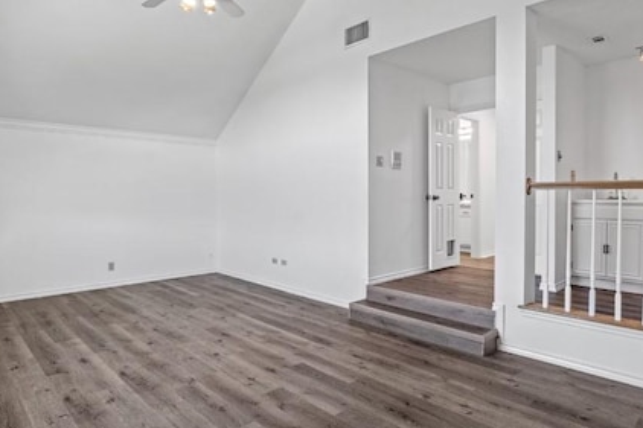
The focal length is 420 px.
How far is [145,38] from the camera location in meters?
4.84

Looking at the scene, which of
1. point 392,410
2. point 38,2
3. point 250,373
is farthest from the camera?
point 38,2

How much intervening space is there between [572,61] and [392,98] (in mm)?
2052

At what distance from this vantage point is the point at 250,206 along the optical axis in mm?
6425

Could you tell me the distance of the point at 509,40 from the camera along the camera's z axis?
3.30 metres

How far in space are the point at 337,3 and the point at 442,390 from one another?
4.25 m

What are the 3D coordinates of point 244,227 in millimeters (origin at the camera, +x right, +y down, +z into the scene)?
(-1190, 207, 6579)

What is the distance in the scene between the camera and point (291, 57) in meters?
5.52

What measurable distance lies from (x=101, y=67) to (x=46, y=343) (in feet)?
10.4

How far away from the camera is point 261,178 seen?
243 inches

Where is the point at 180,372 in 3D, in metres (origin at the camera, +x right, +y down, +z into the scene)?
(-1.04, 1.17, 3.16)

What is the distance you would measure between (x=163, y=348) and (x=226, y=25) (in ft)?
12.2

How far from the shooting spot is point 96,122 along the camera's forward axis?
5.87m

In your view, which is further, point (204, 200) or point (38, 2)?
point (204, 200)

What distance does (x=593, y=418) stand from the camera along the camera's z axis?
2383mm

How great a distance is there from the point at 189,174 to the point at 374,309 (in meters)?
4.21

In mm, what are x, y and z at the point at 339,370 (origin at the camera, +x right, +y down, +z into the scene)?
(138, 1161, 3115)

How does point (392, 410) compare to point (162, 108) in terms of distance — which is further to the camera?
point (162, 108)

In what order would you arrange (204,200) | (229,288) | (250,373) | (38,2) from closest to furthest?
(250,373)
(38,2)
(229,288)
(204,200)

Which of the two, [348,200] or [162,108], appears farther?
[162,108]

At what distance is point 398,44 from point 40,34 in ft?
12.2

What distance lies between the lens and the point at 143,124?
20.4 feet

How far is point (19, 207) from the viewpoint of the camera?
17.7 ft
